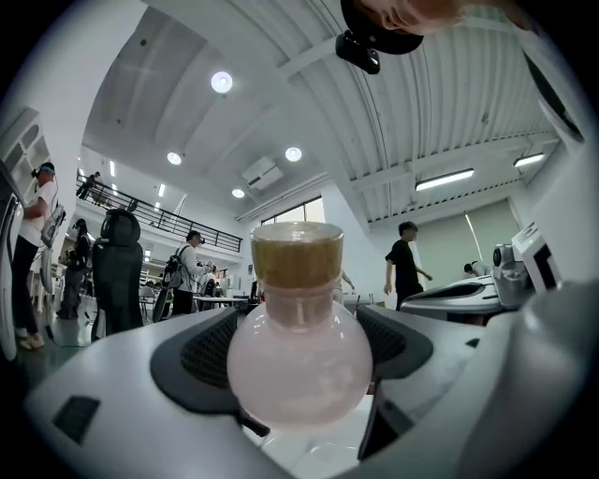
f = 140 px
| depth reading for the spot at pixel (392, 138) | 1.5 m. |
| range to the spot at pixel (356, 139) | 1.6 m. |
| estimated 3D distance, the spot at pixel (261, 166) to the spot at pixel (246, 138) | 1.1 m. |
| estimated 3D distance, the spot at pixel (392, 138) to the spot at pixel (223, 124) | 5.0 m. |
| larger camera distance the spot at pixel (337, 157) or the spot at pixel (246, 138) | The spot at pixel (246, 138). |
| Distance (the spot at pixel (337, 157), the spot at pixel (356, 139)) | 0.4 m. |
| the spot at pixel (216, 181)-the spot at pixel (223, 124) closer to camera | The spot at pixel (223, 124). |
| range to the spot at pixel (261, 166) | 4.8 m. |
